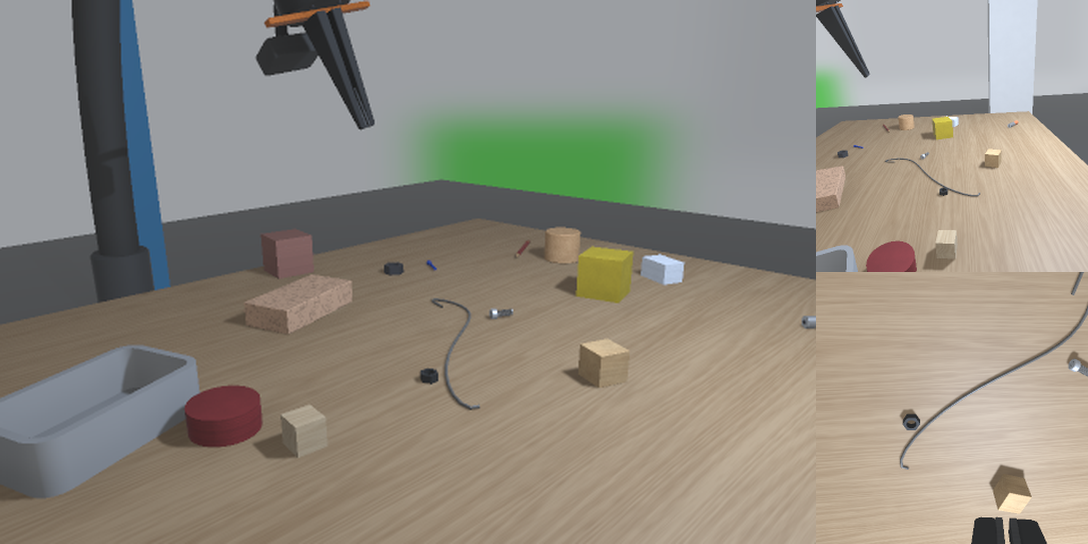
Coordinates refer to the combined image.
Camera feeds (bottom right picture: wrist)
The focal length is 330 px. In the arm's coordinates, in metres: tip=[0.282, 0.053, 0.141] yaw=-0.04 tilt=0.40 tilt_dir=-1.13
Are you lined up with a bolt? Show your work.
Bolt: at (1079, 368)
Going straight down, the gripper lands at: (944, 305)
Gap right in the image ≈ 0.139 m
Gap up in the image ≈ -0.068 m
Image right, in the arm's axes = (cos(yaw), sin(yaw)) = (cos(-0.04), sin(-0.04)) = (0.999, -0.040)
Image up, in the arm's axes = (-sin(yaw), cos(yaw)) = (0.040, 0.999)
Move = gap right · image right + gap up · image up = 0.139 · (0.999, -0.040) + (-0.068) · (0.040, 0.999) = (0.136, -0.073) m
New position = tip + move = (0.282, 0.053) + (0.136, -0.073) = (0.418, -0.020) m
Distance to move = √(0.136² + (-0.073)²) = 0.154 m
Lined up (within 0.02 m)? 0.154 ≥ 0.02, so no
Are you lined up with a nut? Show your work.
Nut: at (911, 418)
Going straight down, the gripper lands at: (944, 305)
Gap right in the image ≈ -0.039 m
Gap up in the image ≈ -0.117 m
Image right, in the arm's axes = (cos(yaw), sin(yaw)) = (cos(-0.04), sin(-0.04)) = (0.999, -0.040)
Image up, in the arm's axes = (-sin(yaw), cos(yaw)) = (0.040, 0.999)
Move = gap right · image right + gap up · image up = -0.039 · (0.999, -0.040) + (-0.117) · (0.040, 0.999) = (-0.044, -0.115) m
New position = tip + move = (0.282, 0.053) + (-0.044, -0.115) = (0.238, -0.062) m
Distance to move = √((-0.044)² + (-0.115)²) = 0.123 m
Lined up (within 0.02 m)? 0.123 ≥ 0.02, so no
